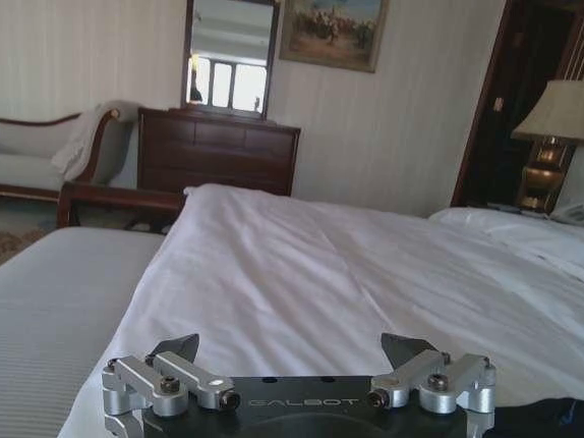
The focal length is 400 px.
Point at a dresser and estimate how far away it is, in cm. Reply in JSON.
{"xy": [189, 148], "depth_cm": 291.9}
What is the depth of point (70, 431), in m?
0.375
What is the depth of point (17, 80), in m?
3.119
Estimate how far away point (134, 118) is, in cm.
280.0
